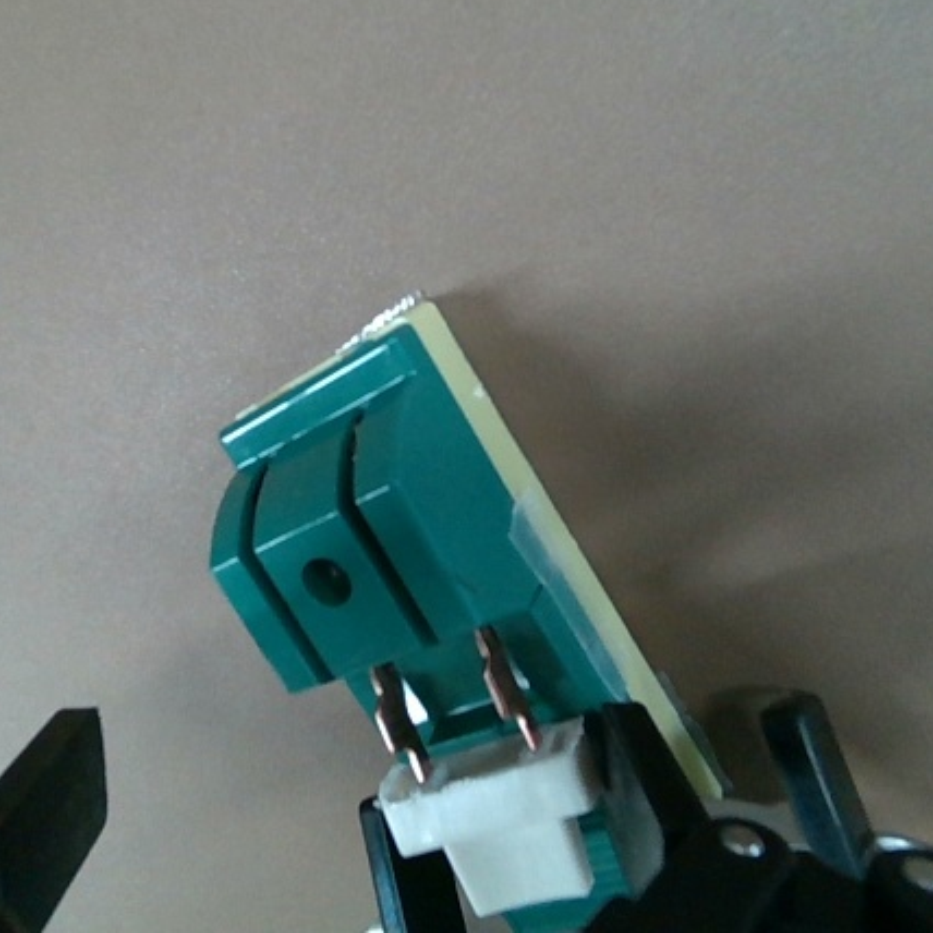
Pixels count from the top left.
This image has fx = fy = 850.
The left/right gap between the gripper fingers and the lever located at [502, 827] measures 2.6 cm right.
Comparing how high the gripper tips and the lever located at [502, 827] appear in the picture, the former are higher.
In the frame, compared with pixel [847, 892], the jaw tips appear higher.
